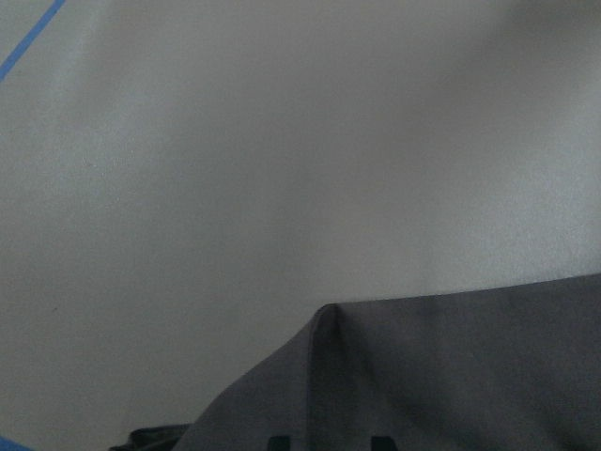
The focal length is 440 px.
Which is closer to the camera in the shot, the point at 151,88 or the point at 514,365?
the point at 514,365

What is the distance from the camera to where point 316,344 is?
204 mm

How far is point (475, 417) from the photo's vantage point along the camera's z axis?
0.19m

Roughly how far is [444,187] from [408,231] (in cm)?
3.5

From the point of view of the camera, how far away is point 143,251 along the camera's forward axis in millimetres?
239

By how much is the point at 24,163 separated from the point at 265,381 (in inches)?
8.16

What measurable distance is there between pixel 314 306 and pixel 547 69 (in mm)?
213

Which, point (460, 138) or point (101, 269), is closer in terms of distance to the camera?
point (101, 269)

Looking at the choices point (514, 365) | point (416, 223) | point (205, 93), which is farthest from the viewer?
point (205, 93)

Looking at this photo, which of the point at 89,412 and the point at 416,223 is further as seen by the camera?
the point at 416,223

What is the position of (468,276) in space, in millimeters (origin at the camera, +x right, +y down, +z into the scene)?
(83, 24, 218)

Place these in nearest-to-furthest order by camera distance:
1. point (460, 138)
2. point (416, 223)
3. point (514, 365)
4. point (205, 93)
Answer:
point (514, 365) → point (416, 223) → point (460, 138) → point (205, 93)

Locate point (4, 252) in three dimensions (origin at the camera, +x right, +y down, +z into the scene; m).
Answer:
(-0.167, 0.014, 0.245)

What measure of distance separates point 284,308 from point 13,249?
0.16m

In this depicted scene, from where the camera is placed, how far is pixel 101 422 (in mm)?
200

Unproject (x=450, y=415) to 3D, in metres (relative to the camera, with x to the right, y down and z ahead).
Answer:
(0.065, 0.082, 0.190)

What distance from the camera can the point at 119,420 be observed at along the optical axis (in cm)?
19.9

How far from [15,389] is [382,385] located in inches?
6.90

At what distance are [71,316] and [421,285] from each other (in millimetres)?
179

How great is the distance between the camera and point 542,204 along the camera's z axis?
23.3 centimetres

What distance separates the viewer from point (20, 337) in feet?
0.73

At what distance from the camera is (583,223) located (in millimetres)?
226

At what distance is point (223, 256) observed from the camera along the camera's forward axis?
0.767 feet
